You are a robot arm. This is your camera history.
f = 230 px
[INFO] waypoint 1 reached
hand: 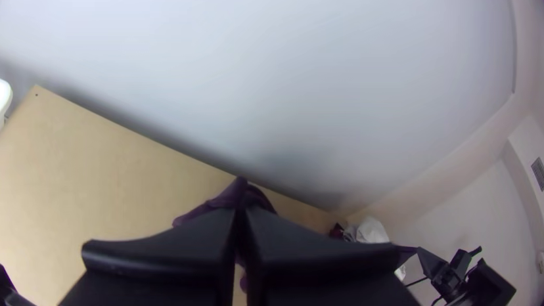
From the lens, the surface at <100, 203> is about 30.3 cm away.
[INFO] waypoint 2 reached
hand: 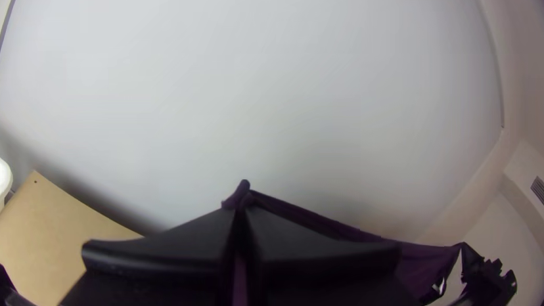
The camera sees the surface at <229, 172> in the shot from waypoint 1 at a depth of 78.3 cm.
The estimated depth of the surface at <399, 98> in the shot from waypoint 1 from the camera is 62.8 cm.
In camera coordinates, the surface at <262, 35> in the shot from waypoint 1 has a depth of 44.5 cm.
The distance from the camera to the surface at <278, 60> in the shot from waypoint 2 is 43.3 cm.
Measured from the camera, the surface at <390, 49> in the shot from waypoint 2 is 45.9 cm away.
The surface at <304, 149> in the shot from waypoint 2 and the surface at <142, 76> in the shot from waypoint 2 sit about 40.6 cm from each other.
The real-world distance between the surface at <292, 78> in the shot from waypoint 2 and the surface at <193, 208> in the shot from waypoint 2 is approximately 41.3 cm.
